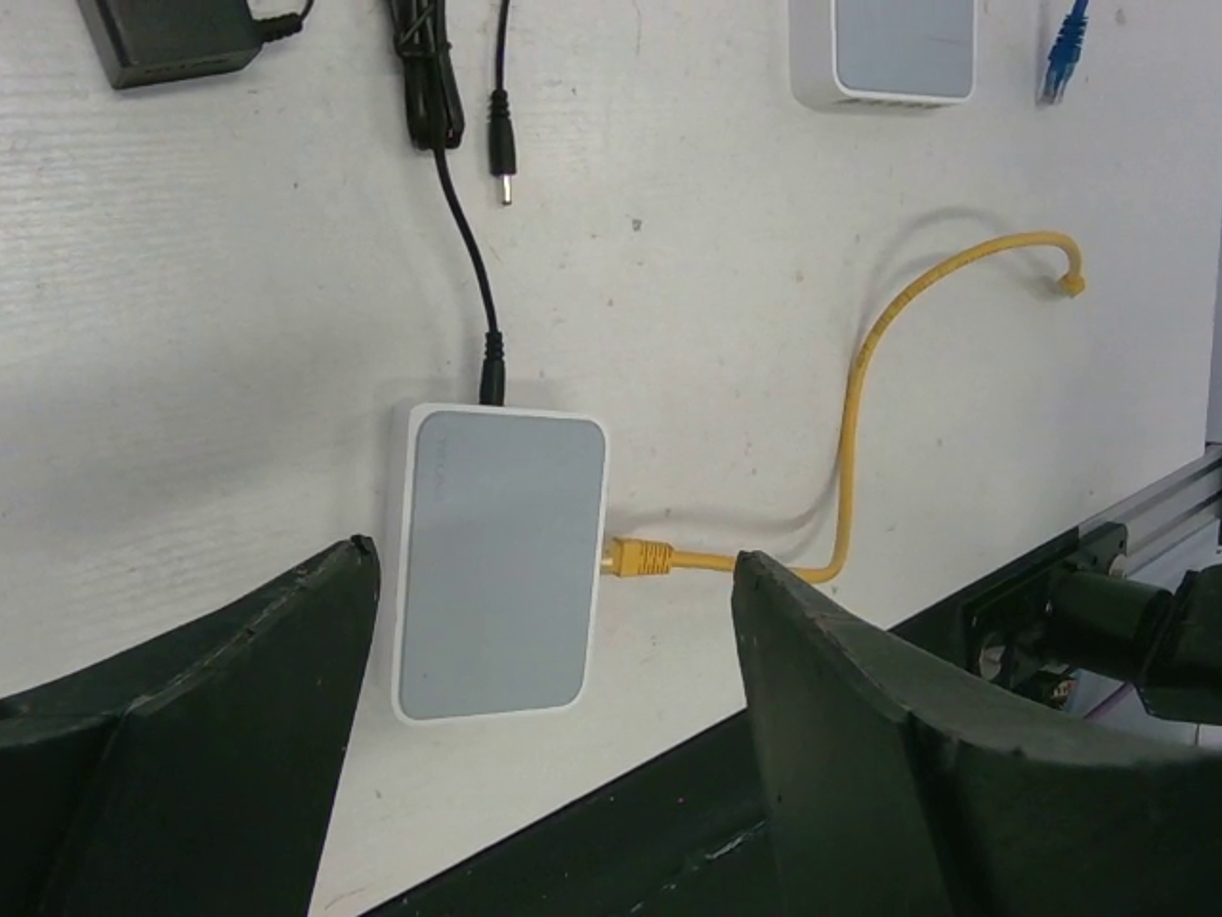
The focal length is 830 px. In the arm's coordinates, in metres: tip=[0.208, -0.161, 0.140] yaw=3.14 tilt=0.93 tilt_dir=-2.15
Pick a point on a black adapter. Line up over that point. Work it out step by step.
Black adapter: pixel (165, 39)
Where the gripper would land: (316, 472)
Gap right in the image ≈ -0.040 m
Gap up in the image ≈ 0.112 m
Image right, in the arm's axes = (cos(yaw), sin(yaw)) = (cos(3.14), sin(3.14)) = (-1.000, 0.002)
Image up, in the arm's axes = (-sin(yaw), cos(yaw)) = (-0.002, -1.000)
Move = gap right × image right + gap up × image up = -0.040 × (-1.000, 0.002) + 0.112 × (-0.002, -1.000) = (0.040, -0.112) m
New position = tip + move = (0.208, -0.161) + (0.040, -0.112) = (0.248, -0.273) m
Distance to move = √(0.040² + (-0.112)²) = 0.119 m
Lined up to begin with (within 0.02 m)? 0.119 ≥ 0.02, so no
